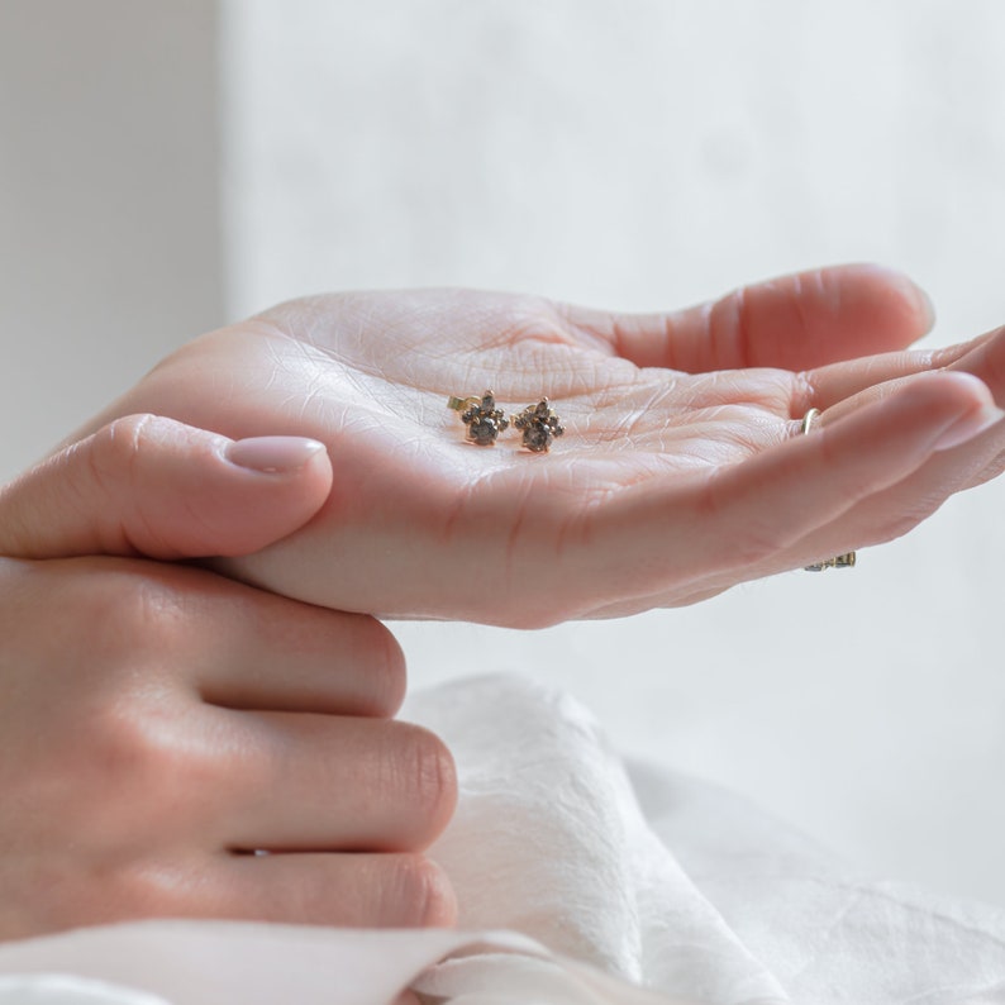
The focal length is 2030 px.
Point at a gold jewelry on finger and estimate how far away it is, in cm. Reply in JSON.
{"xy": [837, 558], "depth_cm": 27.0}
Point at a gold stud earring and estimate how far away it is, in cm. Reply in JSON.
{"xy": [480, 418], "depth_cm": 28.4}
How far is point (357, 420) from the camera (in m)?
0.276
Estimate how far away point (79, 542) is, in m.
0.274
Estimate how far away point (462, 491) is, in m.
0.254
